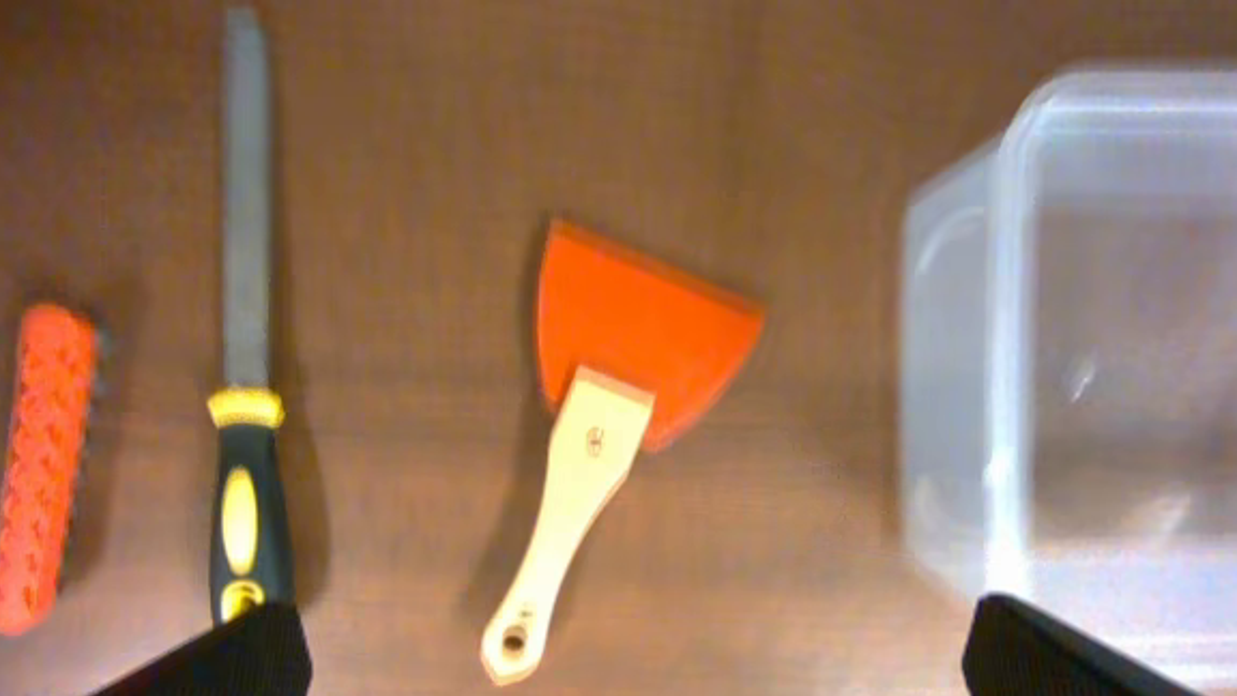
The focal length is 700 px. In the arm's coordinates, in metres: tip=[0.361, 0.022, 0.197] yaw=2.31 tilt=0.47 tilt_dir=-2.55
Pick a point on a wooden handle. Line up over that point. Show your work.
Wooden handle: pixel (604, 415)
Spot straight below the gripper: (605, 476)
Error right in the picture ≈ 0.000 m
Error up in the picture ≈ 0.025 m
Picture right, in the arm's axes = (cos(yaw), sin(yaw)) = (cos(2.31), sin(2.31)) = (-0.674, 0.739)
Picture up, in the arm's axes = (-sin(yaw), cos(yaw)) = (-0.739, -0.674)
Move = error right × picture right + error up × picture up = 0.000 × (-0.674, 0.739) + 0.025 × (-0.739, -0.674) = (-0.018, -0.017) m
New position = tip + move = (0.361, 0.022) + (-0.018, -0.017) = (0.343, 0.005) m
Distance to move = √((-0.018)² + (-0.017)²) = 0.025 m
Lined up already (within 0.02 m)? 0.025 ≥ 0.02, so no
